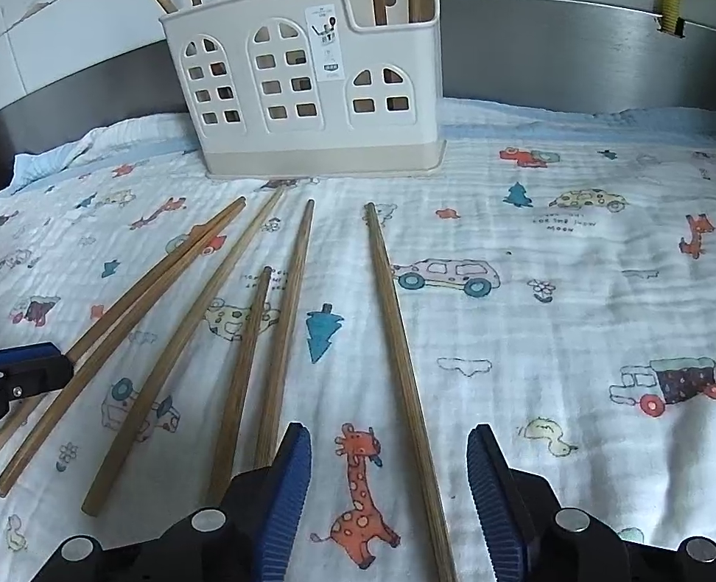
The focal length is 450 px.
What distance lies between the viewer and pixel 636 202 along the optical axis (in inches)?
9.74

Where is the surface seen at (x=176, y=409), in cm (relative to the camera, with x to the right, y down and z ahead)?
(-7.9, 5.0, 18.0)

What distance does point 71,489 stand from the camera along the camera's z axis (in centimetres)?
15.6

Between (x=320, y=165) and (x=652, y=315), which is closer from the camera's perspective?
(x=652, y=315)

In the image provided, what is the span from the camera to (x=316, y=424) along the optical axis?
0.550 feet

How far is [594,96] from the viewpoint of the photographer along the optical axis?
36.8 centimetres

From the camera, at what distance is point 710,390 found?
5.62 inches

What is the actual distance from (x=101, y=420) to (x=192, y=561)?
0.498 feet

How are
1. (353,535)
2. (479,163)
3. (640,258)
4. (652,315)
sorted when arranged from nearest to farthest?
(353,535), (652,315), (640,258), (479,163)

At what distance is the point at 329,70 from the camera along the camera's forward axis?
0.264 metres

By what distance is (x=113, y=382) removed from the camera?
199 millimetres

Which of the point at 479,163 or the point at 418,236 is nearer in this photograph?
the point at 418,236

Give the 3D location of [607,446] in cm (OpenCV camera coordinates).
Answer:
(9.0, 5.5, 13.9)

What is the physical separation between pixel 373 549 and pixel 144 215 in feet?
0.982

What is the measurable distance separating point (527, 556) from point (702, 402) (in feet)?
0.430

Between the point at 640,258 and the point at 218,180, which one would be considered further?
the point at 218,180

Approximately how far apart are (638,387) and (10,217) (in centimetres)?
58.6

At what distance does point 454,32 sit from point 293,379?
34.4cm

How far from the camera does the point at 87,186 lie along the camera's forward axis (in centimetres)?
40.4

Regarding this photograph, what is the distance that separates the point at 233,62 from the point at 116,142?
25.4 cm

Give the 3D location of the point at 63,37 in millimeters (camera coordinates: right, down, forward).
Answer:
(-372, -323, 413)

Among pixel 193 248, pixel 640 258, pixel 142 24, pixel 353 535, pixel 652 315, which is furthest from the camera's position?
pixel 142 24

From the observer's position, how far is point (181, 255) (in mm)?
268
